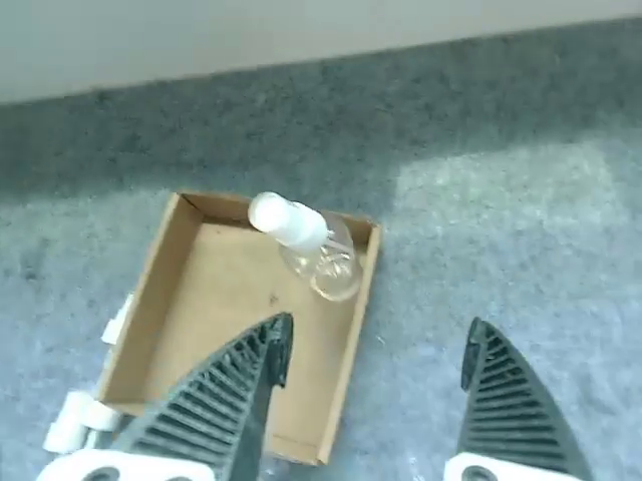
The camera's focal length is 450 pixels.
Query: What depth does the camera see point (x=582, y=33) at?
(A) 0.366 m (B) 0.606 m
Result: A
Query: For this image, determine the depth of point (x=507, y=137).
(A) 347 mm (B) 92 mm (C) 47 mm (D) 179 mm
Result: A
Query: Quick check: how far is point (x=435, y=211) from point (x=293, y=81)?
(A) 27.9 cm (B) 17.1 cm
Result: B
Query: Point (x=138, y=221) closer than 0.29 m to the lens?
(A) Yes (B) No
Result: B
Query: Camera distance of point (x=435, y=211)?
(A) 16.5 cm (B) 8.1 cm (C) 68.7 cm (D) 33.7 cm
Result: D
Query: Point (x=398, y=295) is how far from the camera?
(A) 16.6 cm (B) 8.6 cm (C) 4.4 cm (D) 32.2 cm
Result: D
